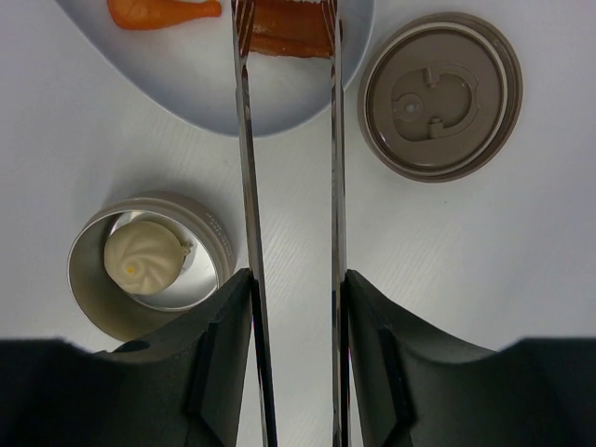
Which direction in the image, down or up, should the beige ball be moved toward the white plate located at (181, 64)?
up
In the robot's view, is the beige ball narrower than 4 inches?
yes
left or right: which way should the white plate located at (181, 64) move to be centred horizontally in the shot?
right
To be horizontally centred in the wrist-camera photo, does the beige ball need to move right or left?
right
